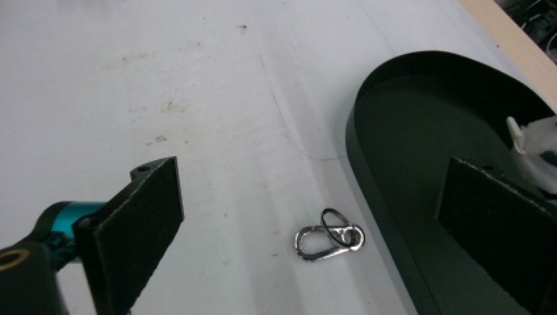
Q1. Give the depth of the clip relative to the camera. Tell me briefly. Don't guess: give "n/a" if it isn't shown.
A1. Maybe 197 millimetres.

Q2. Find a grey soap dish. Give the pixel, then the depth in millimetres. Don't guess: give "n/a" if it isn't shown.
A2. n/a

